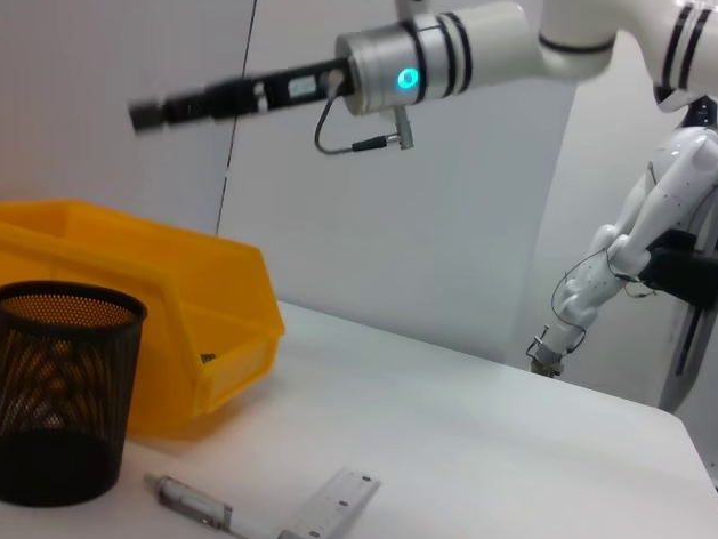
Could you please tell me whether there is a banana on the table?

No, there is no banana on the table.

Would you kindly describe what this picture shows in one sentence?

A white robot arm with a glowing blue light reaches over a white table that holds a yellow plastic bin, a black mesh cup and a pen, with another robot arm in the background.

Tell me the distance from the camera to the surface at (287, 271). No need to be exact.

approximately 906 mm

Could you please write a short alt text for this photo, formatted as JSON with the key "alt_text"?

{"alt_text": "White robot arms over a white table with a yellow bin, a black mesh cup and a pen"}

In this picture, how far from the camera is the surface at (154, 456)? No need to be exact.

approximately 449 mm

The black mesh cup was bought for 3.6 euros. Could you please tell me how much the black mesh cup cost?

The black mesh cup cost 3.6 euros.

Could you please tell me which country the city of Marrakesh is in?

Morocco

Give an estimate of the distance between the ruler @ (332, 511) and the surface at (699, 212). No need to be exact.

approximately 1841 mm

